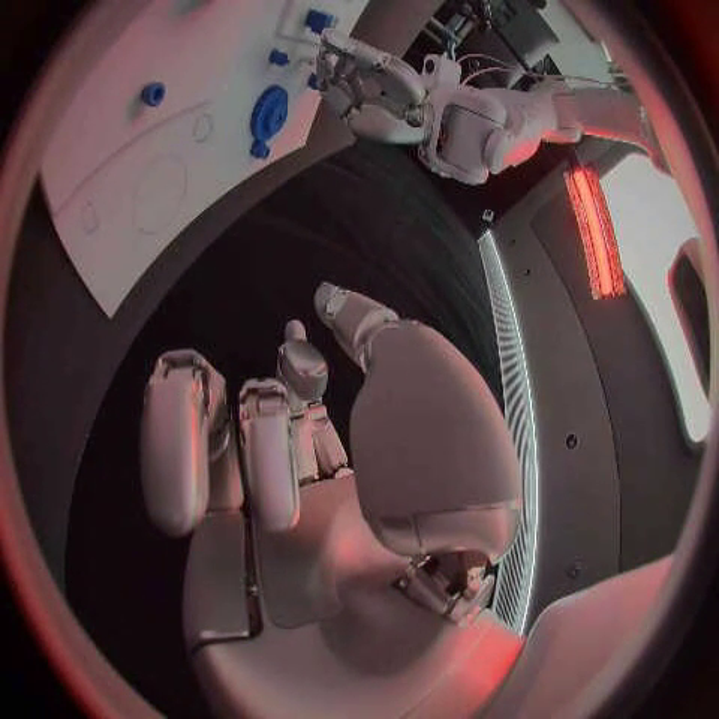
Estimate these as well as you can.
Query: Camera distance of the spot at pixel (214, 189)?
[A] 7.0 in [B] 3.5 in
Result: [A]
